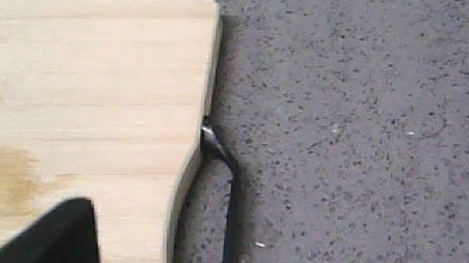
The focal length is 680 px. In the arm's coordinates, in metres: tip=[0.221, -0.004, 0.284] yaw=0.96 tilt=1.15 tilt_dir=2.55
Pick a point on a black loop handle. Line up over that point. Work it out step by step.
Black loop handle: at (220, 224)
Where the gripper would land: below the picture
Offset right in the picture ≈ -0.057 m
Offset up in the picture ≈ 0.107 m
Picture right, in the arm's axes = (cos(yaw), sin(yaw)) = (cos(0.96), sin(0.96)) = (0.574, 0.819)
Picture up, in the arm's axes = (-sin(yaw), cos(yaw)) = (-0.819, 0.574)
Move = offset right × picture right + offset up × picture up = -0.057 × (0.574, 0.819) + 0.107 × (-0.819, 0.574) = (-0.120, 0.015) m
New position = tip + move = (0.221, -0.004) + (-0.120, 0.015) = (0.101, 0.011) m
Distance to move = √((-0.120)² + 0.015²) = 0.121 m
Lined up before moving (within 0.02 m)? 0.121 ≥ 0.02, so no
